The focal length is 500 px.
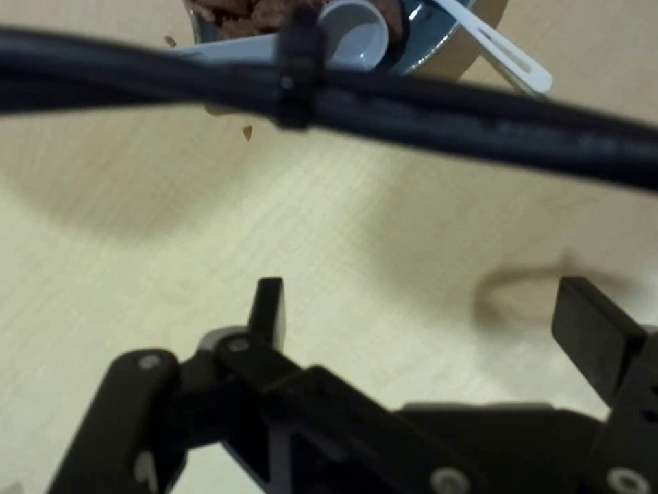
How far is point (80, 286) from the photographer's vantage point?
1.428 ft

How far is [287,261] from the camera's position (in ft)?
1.314

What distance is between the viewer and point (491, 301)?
39.3cm

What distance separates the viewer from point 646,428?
0.083 metres

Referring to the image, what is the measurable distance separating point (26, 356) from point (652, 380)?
1.716ft

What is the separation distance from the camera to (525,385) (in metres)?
0.422

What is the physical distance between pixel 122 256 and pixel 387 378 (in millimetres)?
247

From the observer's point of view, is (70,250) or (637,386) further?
(70,250)

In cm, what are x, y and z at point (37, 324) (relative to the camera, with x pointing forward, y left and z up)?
(46.0, 26.7, -7.1)

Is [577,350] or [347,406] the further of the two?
[577,350]

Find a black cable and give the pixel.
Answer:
(436, 113)

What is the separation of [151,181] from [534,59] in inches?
11.14

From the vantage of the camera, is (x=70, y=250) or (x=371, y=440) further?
(x=70, y=250)

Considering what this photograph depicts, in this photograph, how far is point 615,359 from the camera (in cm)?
12.9

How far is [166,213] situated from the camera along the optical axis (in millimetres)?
396

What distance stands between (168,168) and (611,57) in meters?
0.308

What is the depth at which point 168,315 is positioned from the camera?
43.8 cm

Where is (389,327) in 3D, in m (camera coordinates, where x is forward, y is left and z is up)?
(0.415, -0.050, -0.067)
